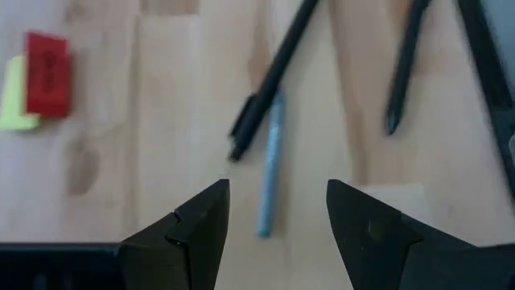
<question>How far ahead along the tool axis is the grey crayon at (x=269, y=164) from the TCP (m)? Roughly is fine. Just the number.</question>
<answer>0.04</answer>
